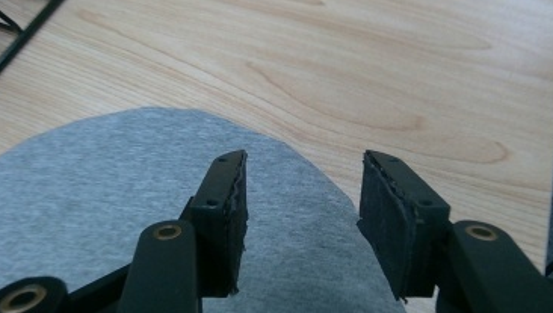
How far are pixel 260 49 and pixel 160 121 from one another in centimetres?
6.9

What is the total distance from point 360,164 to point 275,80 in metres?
0.06

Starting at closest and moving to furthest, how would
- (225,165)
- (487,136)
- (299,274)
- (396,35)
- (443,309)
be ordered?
(443,309)
(225,165)
(299,274)
(487,136)
(396,35)

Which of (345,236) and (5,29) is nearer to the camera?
(345,236)

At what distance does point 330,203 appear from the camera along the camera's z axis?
146 mm

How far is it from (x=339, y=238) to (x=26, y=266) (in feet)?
0.45

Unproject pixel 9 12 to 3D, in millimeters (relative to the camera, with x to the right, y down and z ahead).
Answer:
(-167, -90, 205)

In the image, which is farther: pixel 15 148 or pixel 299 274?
pixel 15 148

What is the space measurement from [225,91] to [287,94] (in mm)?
33

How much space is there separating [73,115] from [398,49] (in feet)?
0.59

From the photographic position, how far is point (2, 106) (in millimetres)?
179

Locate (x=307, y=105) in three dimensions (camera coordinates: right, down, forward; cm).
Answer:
(1.6, -2.7, 17.1)

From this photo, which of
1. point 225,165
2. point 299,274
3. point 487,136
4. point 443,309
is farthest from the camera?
point 487,136

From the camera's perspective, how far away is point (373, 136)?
0.16 m

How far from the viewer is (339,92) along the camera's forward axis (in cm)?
17.3

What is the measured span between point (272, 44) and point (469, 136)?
11.4 cm

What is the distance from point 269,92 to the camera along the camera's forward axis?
0.17 metres

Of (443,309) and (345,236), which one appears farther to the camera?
(345,236)

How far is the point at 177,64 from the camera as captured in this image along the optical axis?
0.607 ft

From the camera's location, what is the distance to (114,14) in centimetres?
20.2

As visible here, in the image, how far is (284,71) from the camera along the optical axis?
18.0cm

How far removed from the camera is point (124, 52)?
19.0 cm

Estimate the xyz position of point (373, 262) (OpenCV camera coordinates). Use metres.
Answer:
(0.040, 0.044, 0.136)
